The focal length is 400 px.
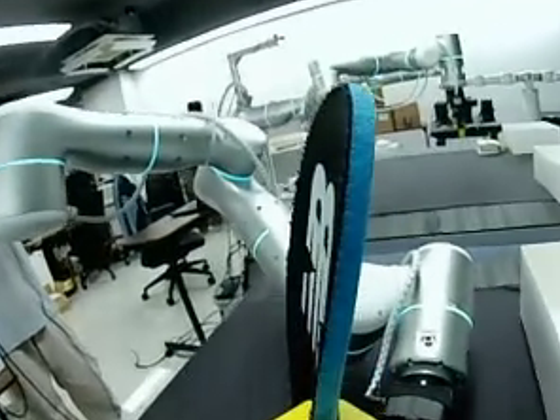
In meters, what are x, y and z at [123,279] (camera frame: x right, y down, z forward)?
(-1.691, 0.696, 4.003)

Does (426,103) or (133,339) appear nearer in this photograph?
(133,339)

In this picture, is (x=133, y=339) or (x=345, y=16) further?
(x=345, y=16)

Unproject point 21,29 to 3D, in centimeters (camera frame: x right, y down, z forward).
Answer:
(-213.5, -152.5, 250.6)

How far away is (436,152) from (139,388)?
2324mm

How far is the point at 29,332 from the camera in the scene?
117.8 centimetres

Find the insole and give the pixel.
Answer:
(326, 229)

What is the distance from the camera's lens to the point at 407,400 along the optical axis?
0.35 meters

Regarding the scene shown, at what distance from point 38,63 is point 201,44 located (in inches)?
86.73

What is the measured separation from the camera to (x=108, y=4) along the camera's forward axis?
4425 millimetres

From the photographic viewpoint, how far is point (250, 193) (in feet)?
2.38

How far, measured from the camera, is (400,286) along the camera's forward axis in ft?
1.59

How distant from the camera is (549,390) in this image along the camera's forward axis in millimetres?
384

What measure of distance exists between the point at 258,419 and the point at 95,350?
99.28 inches

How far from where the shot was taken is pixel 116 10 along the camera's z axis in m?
4.70

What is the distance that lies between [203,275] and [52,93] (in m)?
3.76

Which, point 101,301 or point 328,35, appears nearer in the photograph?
point 101,301

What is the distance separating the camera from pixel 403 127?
13.625 ft
